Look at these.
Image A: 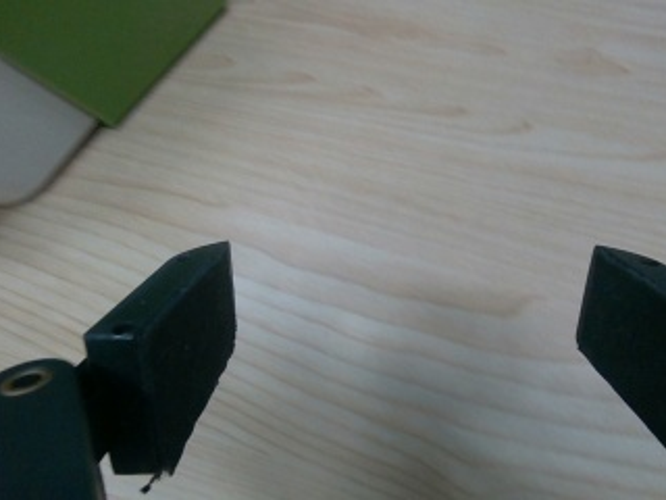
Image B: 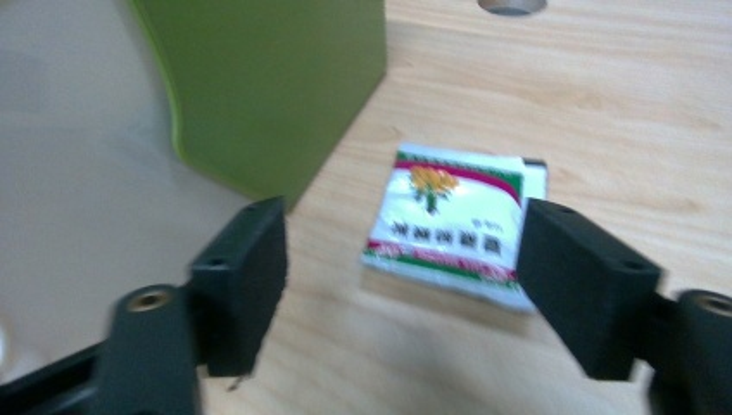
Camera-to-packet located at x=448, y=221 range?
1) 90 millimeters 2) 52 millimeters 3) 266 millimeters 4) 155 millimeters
4)
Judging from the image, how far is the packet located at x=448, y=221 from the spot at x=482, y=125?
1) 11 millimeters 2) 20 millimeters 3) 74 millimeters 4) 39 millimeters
3)
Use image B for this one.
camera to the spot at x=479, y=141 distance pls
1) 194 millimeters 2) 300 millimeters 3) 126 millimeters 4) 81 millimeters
1)
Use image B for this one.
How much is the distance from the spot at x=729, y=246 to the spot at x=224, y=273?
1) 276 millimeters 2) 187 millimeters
2)
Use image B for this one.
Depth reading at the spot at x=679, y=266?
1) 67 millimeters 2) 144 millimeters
2)
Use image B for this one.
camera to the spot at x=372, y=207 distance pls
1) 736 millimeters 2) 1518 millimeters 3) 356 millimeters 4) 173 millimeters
4)
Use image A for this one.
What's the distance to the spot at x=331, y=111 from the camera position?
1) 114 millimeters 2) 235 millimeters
2)
